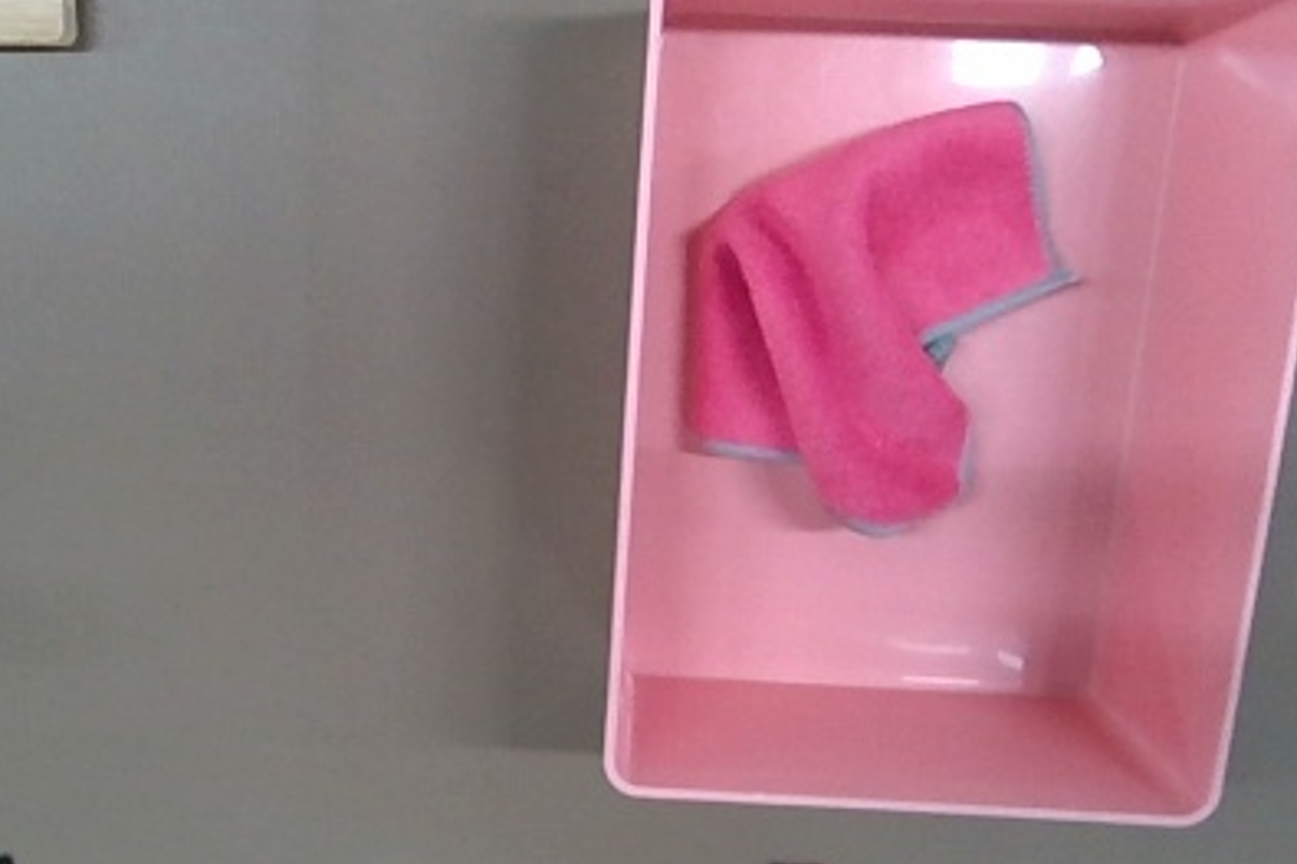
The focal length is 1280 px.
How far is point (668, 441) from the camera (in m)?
0.581
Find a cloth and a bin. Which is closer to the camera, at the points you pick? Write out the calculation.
Cloth: at (865, 313), depth ≈ 52.2 cm
Bin: at (1265, 359), depth ≈ 47.3 cm
Comparison: 47.3 < 52.2
Answer: bin
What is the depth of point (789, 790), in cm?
50.4
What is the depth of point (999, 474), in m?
0.577
